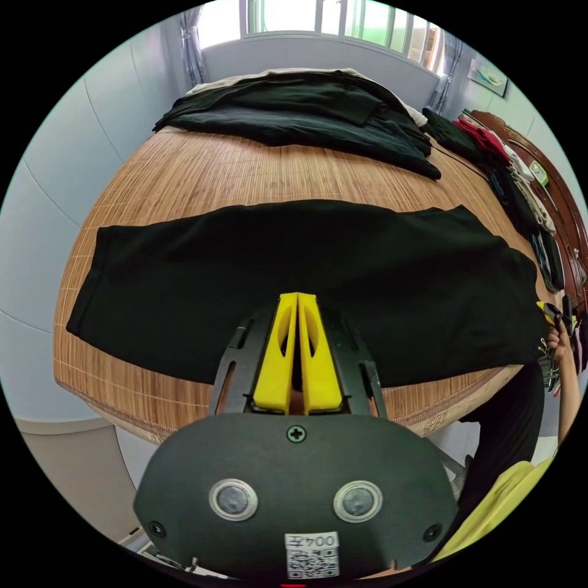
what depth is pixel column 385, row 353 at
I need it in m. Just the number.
0.205
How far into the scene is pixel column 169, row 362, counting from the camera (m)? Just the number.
0.198
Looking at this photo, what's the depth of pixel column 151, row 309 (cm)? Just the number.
21.2
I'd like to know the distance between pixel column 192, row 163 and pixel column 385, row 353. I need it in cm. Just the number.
64.8
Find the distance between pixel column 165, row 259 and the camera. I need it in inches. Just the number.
9.2
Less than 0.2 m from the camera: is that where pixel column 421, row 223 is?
No
